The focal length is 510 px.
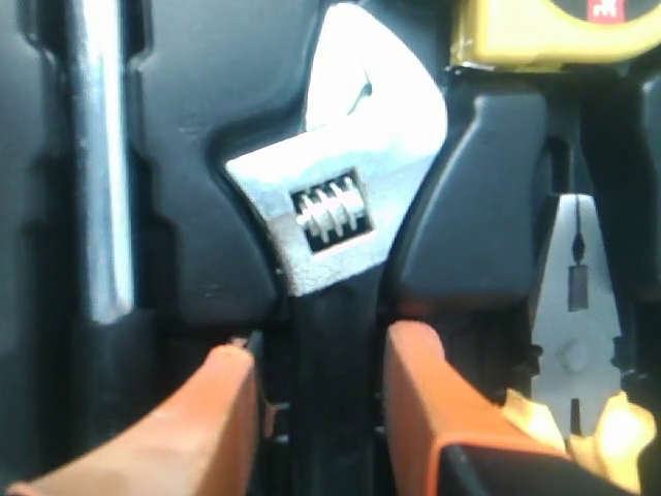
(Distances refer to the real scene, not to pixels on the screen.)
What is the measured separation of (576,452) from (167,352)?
99mm

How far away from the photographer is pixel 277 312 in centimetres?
10.8

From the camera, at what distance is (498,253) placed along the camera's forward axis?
0.362 ft

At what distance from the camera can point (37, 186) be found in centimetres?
9.7

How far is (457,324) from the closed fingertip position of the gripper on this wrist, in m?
0.033

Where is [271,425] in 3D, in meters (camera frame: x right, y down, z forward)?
(-0.013, 0.044, 0.114)

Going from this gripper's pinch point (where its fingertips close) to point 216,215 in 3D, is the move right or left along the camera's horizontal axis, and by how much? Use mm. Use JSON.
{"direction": "left", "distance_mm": 22}

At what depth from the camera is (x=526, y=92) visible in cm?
11.1

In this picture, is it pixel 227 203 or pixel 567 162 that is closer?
pixel 227 203

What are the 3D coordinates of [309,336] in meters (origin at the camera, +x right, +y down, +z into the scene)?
(-0.004, 0.024, 0.110)

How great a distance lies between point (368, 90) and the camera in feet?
0.350

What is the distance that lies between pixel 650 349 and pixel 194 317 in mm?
108

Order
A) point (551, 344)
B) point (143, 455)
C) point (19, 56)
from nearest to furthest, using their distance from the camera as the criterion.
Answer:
point (143, 455)
point (19, 56)
point (551, 344)

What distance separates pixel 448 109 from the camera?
11.2 centimetres

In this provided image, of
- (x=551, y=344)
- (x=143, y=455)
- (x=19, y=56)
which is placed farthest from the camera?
(x=551, y=344)

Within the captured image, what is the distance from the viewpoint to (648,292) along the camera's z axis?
0.119m

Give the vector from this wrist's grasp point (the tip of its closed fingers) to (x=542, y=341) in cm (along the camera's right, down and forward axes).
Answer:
(5.1, -0.5, 0.1)

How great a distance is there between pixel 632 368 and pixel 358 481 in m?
0.074

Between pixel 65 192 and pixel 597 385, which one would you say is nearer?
pixel 65 192

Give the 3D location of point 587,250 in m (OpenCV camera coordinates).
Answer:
(0.062, 0.006, 0.123)

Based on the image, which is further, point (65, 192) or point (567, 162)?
point (567, 162)

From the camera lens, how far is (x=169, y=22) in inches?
3.85

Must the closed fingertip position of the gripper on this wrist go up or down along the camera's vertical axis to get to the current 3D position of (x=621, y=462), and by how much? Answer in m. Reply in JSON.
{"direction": "down", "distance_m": 0.025}

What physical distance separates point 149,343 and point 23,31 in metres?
0.064

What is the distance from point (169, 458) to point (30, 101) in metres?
0.070

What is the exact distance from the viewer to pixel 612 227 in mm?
124

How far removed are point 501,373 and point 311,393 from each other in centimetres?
4.8
